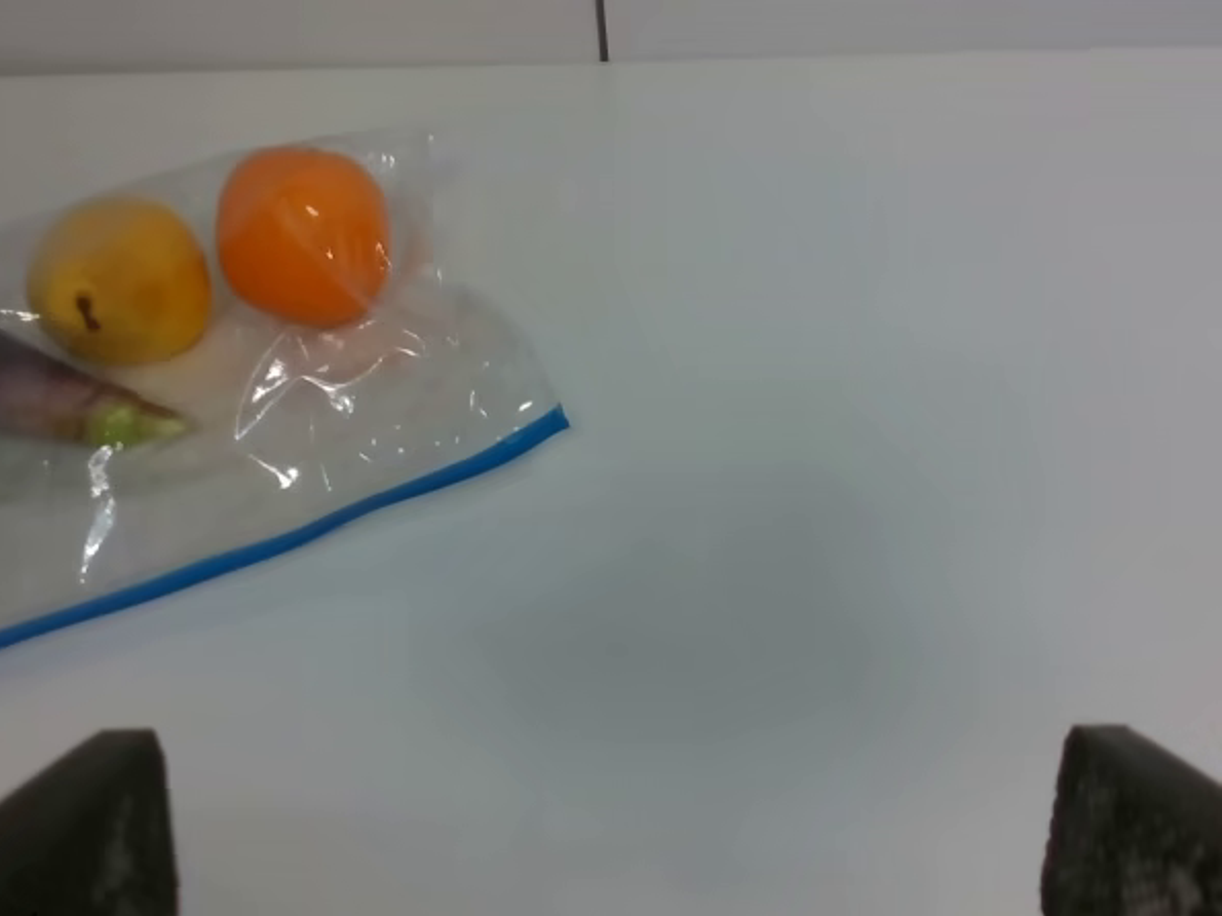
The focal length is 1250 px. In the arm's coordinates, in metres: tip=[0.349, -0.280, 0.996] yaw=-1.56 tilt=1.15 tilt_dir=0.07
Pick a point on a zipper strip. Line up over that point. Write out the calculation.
Zipper strip: pixel (259, 551)
Where the gripper would land: below the picture
Error right in the picture ≈ -0.138 m
Error up in the picture ≈ 0.246 m
Picture right, in the arm's axes = (cos(yaw), sin(yaw)) = (cos(-1.56), sin(-1.56)) = (0.011, -1.000)
Picture up, in the arm's axes = (-sin(yaw), cos(yaw)) = (1.000, 0.011)
Move = error right × picture right + error up × picture up = -0.138 × (0.011, -1.000) + 0.246 × (1.000, 0.011) = (0.244, 0.141) m
Target = tip + move = (0.349, -0.280) + (0.244, 0.141) = (0.593, -0.139) m
Distance to move = √(0.244² + 0.141²) = 0.282 m
Lined up before moving (within 0.02 m)? 0.282 ≥ 0.02, so no
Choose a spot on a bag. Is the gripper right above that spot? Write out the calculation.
Bag: pixel (350, 401)
Where the gripper would land: below the picture
Error right in the picture ≈ -0.111 m
Error up in the picture ≈ 0.319 m
Picture right, in the arm's axes = (cos(yaw), sin(yaw)) = (cos(-1.56), sin(-1.56)) = (0.011, -1.000)
Picture up, in the arm's axes = (-sin(yaw), cos(yaw)) = (1.000, 0.011)
Move = error right × picture right + error up × picture up = -0.111 × (0.011, -1.000) + 0.319 × (1.000, 0.011) = (0.318, 0.115) m
Target = tip + move = (0.349, -0.280) + (0.318, 0.115) = (0.667, -0.165) m
Distance to move = √(0.318² + 0.115²) = 0.338 m
Lined up (within 0.02 m)? 0.338 ≥ 0.02, so no
